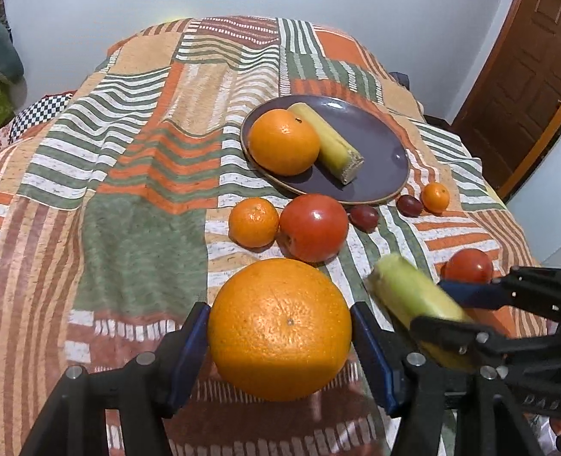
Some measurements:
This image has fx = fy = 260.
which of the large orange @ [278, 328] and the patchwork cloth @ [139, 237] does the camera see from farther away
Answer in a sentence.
In this photo, of the large orange @ [278, 328] and the patchwork cloth @ [139, 237], the more distant one is the patchwork cloth.
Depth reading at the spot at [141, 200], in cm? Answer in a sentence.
The depth of the spot at [141, 200] is 19.1 centimetres.
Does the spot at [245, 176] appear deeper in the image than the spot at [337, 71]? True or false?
false
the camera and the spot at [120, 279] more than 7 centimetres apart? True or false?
true
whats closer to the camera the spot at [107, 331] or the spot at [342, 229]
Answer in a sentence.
The nearer to the camera, of the spot at [107, 331] and the spot at [342, 229], is the spot at [107, 331].
